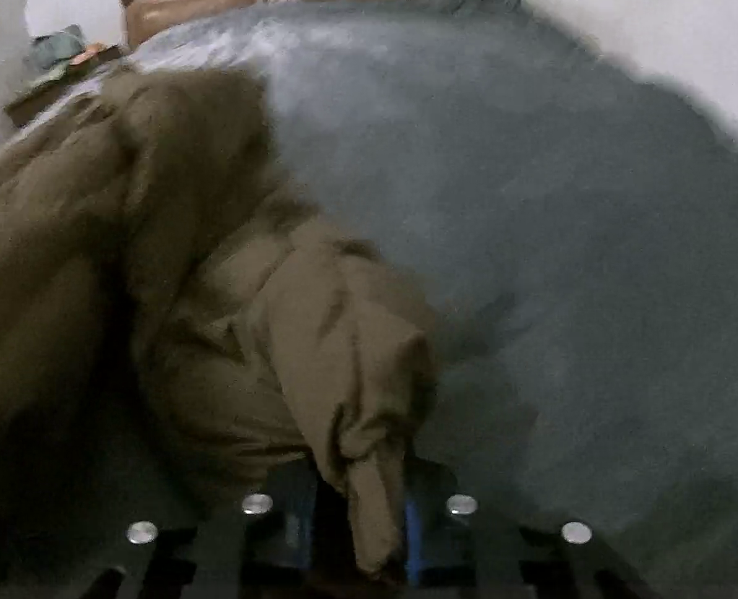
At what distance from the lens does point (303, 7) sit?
1.17 metres

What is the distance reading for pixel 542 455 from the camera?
149 millimetres

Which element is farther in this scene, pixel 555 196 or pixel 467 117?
pixel 467 117

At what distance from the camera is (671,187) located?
302 mm

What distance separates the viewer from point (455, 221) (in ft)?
0.85

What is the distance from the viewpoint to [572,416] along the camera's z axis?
0.524ft

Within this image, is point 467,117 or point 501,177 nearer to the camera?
point 501,177

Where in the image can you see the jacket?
(77, 272)

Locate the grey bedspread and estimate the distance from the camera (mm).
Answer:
(572, 235), 247 mm

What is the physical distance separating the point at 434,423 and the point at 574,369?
82 mm

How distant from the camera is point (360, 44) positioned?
27.49 inches

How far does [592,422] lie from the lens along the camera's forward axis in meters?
0.16

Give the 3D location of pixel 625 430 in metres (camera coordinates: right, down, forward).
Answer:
(0.129, 0.062, 0.151)

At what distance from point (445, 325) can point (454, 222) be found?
0.09 meters

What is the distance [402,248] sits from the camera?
0.24 meters

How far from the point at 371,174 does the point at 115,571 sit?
0.31 m

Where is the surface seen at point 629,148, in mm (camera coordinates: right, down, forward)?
(311, -189, 354)

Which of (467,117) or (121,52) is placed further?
(121,52)

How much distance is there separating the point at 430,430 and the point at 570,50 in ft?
3.33
